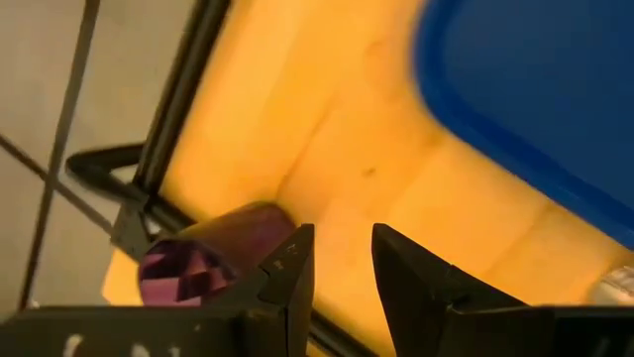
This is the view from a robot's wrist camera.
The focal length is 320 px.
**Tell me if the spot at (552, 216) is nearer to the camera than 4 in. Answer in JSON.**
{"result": false}

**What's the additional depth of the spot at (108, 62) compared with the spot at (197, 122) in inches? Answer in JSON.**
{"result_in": 40.1}

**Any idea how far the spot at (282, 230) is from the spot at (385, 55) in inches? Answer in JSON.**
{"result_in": 6.3}

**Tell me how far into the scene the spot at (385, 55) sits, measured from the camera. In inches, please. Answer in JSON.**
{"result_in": 9.2}

